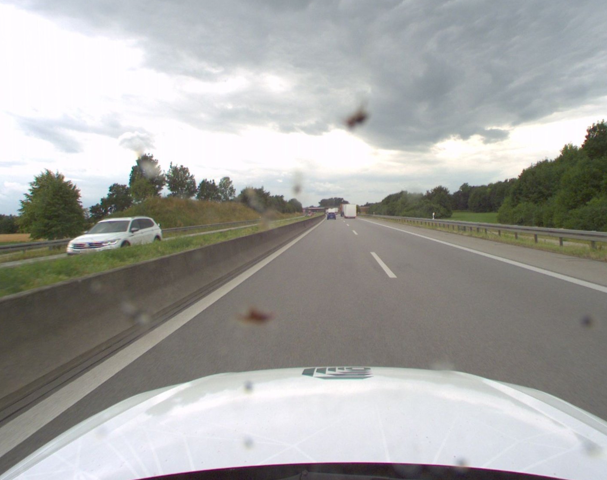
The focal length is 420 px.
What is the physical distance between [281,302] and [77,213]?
42162 millimetres

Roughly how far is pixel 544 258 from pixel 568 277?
11.5 ft

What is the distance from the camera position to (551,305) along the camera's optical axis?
6352 mm

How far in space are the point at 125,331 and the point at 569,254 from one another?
1310 cm

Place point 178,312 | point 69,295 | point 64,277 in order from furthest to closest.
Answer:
1. point 178,312
2. point 64,277
3. point 69,295

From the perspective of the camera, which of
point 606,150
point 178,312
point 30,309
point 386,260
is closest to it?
point 30,309

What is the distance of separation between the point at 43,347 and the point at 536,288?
7746mm

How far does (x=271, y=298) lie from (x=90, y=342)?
3290 mm

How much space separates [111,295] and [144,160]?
65.6 m

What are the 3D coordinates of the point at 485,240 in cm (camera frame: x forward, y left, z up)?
(1930, -861, -1)

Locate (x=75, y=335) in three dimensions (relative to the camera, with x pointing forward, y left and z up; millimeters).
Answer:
(4716, 2405, -986)

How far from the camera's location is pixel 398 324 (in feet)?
18.3

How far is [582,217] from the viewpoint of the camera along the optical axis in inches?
1823

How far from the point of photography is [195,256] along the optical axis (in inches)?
348

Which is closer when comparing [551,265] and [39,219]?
[551,265]

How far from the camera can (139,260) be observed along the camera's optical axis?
24.0 ft

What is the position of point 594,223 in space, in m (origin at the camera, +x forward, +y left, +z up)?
(43.96, -32.03, 1.80)

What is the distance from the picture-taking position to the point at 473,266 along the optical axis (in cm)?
1090

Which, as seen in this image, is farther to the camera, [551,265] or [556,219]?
[556,219]

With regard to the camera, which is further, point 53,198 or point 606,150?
point 606,150

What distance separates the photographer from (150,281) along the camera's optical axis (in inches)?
266

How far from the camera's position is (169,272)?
295 inches

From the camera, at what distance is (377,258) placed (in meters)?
13.3
